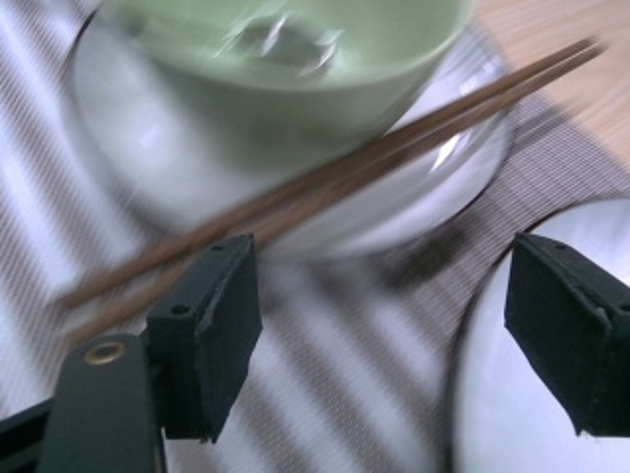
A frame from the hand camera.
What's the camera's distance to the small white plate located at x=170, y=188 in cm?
about 17.7 cm
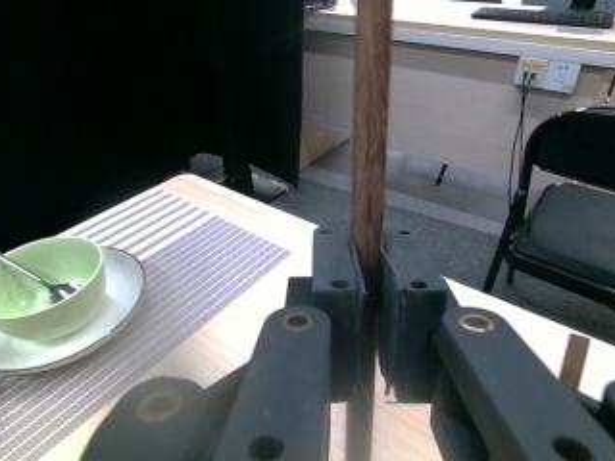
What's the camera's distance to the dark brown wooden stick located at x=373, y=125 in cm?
about 8.6 cm
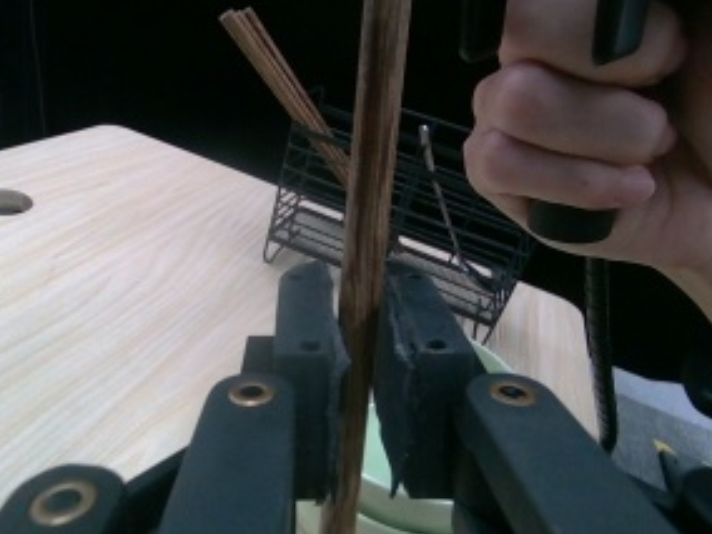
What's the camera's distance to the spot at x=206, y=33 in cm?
about 120.0 cm
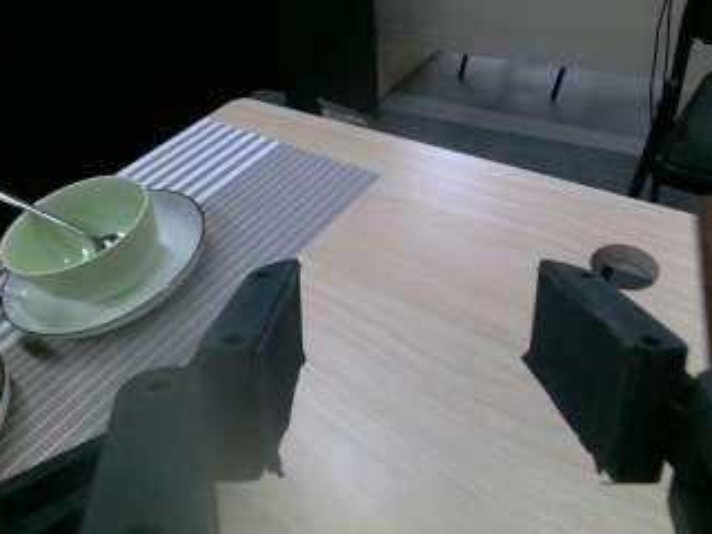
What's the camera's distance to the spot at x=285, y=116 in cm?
about 62.7 cm
